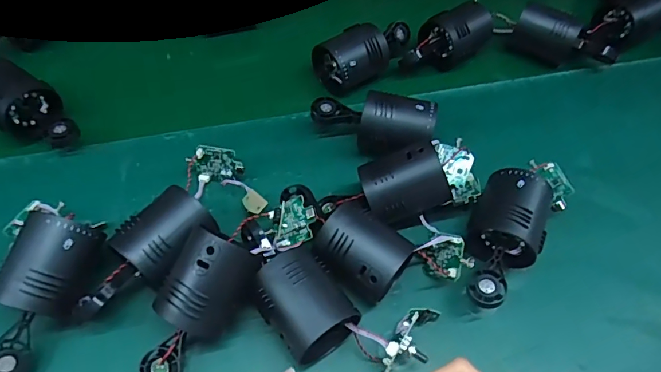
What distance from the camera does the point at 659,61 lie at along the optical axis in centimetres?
55.8

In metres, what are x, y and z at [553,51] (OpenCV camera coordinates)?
(0.269, -0.162, 0.550)

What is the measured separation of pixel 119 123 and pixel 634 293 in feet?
1.951

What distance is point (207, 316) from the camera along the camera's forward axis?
30.5cm

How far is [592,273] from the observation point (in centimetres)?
39.5

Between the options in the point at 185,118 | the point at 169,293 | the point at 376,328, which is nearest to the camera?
the point at 169,293

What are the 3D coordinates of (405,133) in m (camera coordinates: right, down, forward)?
(0.067, -0.047, 0.406)

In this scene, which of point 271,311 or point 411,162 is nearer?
point 271,311

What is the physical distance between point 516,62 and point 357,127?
0.952 feet

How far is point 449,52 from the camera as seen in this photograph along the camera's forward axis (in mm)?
518

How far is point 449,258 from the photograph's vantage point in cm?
36.7

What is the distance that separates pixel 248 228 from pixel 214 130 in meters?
0.138

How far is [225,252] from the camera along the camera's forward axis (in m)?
0.312

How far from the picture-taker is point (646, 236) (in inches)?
16.70

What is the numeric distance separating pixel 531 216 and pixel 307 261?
0.582 feet

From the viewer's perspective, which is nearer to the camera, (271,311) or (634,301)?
(271,311)

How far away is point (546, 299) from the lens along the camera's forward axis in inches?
15.05

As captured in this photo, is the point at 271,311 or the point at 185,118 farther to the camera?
the point at 185,118

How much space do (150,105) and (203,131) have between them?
0.180m

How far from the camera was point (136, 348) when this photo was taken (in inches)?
13.42

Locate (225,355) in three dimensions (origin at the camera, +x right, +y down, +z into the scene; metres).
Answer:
(-0.079, 0.128, 0.346)

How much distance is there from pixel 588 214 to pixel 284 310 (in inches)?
11.80

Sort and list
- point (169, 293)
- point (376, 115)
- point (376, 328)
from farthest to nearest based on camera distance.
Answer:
point (376, 115), point (376, 328), point (169, 293)
